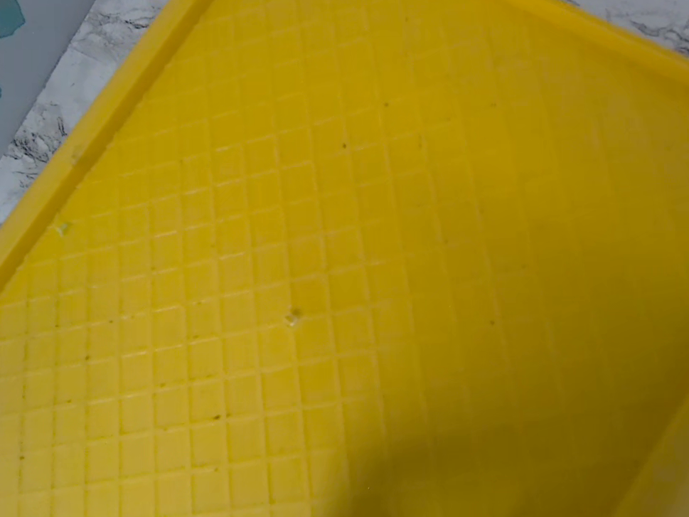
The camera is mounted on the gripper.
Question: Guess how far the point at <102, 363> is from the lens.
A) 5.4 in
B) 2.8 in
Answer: A) 5.4 in

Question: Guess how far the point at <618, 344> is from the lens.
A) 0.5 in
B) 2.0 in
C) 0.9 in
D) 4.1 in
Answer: D) 4.1 in

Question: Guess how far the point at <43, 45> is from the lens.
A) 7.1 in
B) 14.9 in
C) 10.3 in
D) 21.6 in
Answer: D) 21.6 in

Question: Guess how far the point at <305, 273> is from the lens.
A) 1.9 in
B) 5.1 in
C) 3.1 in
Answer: B) 5.1 in

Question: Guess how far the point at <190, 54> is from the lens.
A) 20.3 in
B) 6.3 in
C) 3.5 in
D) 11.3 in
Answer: B) 6.3 in

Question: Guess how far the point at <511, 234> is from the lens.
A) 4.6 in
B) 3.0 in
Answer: A) 4.6 in

